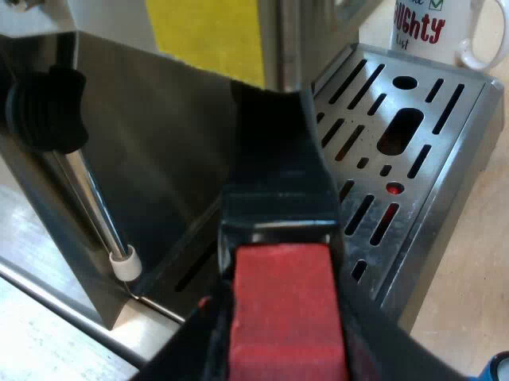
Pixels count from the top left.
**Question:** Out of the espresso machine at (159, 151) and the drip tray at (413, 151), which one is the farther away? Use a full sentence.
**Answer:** Of the espresso machine at (159, 151) and the drip tray at (413, 151), the more distant from the viewpoint is the drip tray.

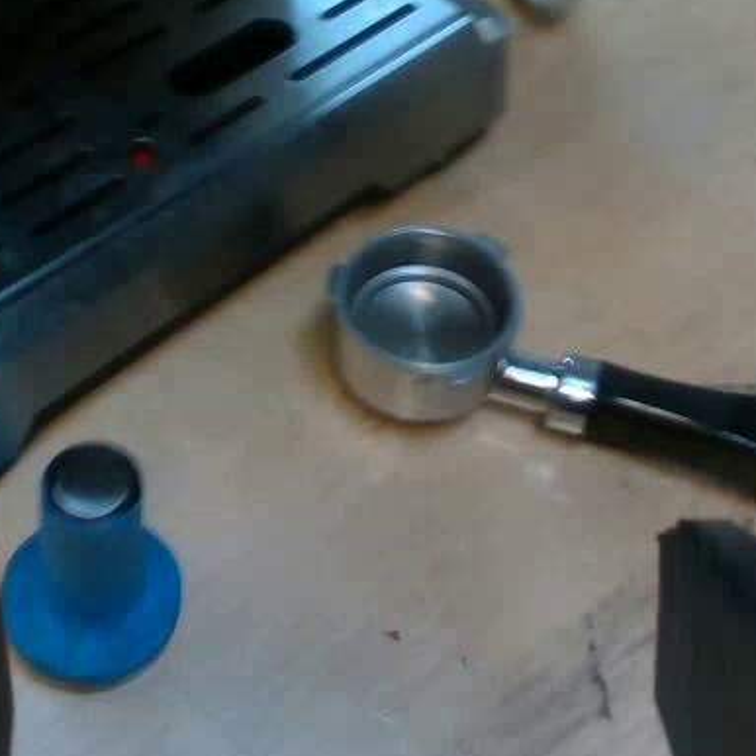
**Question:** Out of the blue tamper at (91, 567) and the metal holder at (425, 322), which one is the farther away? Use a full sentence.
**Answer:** Of the blue tamper at (91, 567) and the metal holder at (425, 322), the more distant from the viewpoint is the metal holder.

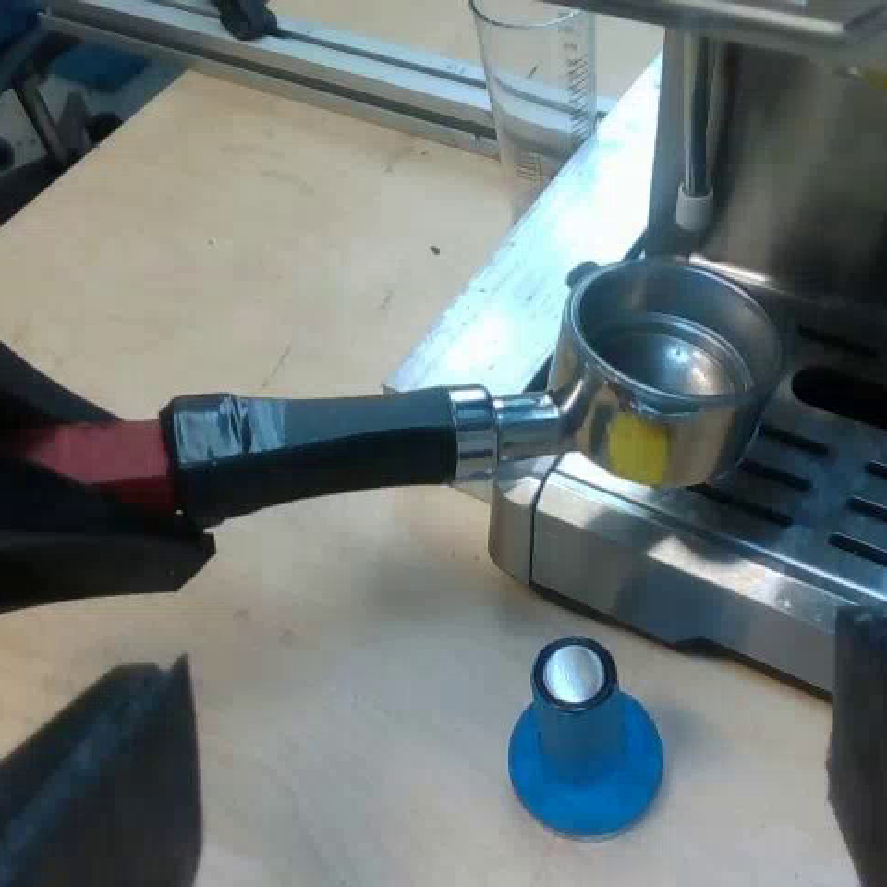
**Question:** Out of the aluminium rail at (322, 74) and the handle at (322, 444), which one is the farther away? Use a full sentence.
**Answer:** Of the aluminium rail at (322, 74) and the handle at (322, 444), the more distant from the viewpoint is the aluminium rail.

